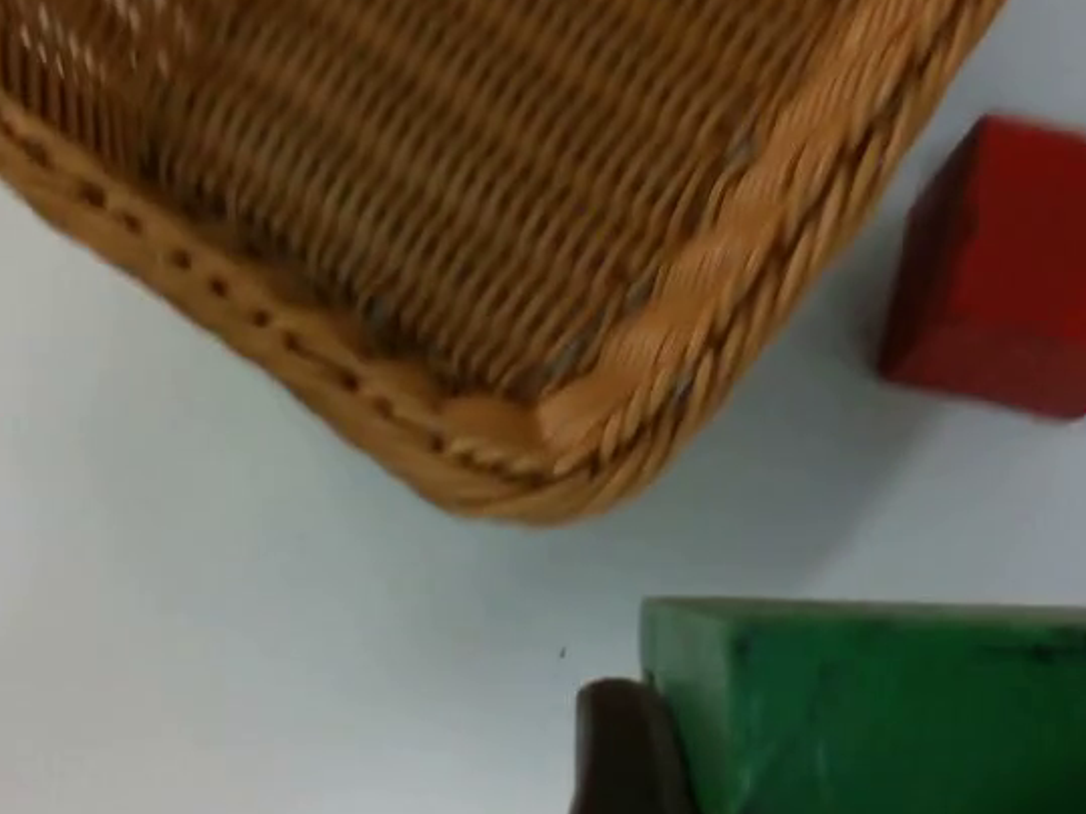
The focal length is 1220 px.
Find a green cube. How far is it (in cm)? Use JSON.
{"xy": [885, 744], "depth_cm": 8.3}
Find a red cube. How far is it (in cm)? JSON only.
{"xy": [1000, 299], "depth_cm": 26.5}
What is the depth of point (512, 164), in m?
0.32
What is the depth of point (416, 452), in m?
0.24
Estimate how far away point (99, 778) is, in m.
0.30
